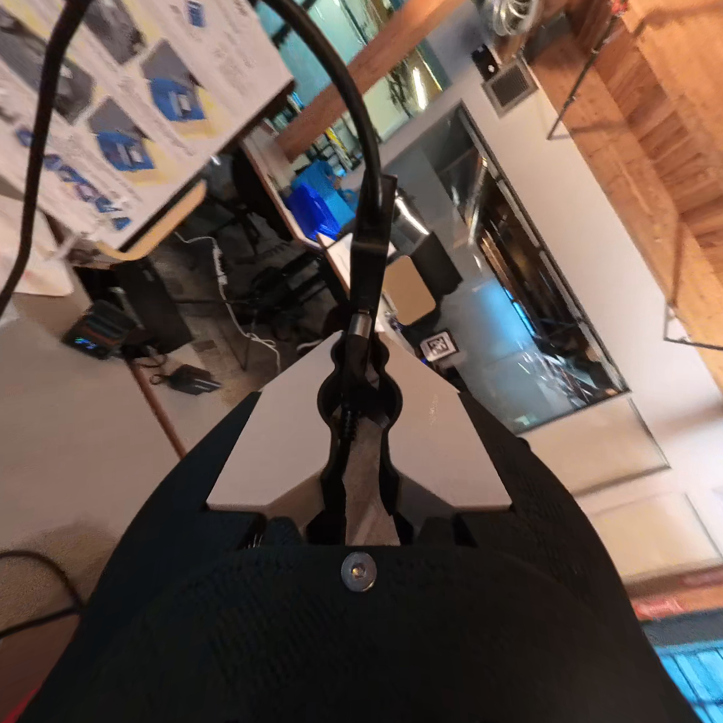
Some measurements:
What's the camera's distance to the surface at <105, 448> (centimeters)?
54.3 cm
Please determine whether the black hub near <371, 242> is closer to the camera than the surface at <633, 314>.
yes
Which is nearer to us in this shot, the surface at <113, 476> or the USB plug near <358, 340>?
the USB plug near <358, 340>
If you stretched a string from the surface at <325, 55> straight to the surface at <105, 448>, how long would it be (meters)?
0.687 m
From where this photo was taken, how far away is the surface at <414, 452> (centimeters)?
7.6 cm
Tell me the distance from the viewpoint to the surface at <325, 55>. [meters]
0.079 m
